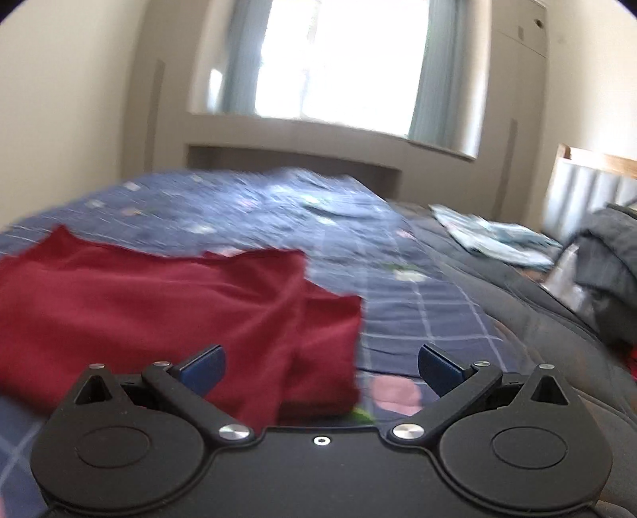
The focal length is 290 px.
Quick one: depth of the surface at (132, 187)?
Approximately 77.1 cm.
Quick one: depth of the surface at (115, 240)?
Approximately 39.5 cm.
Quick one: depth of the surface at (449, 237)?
Approximately 84.9 cm.
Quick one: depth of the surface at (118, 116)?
Approximately 142.4 cm.
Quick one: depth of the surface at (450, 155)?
Approximately 162.4 cm.
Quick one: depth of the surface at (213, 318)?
Approximately 22.2 cm.
